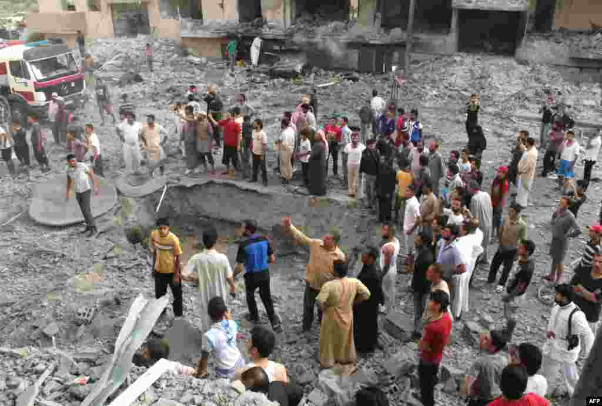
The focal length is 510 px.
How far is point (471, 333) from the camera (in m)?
6.707
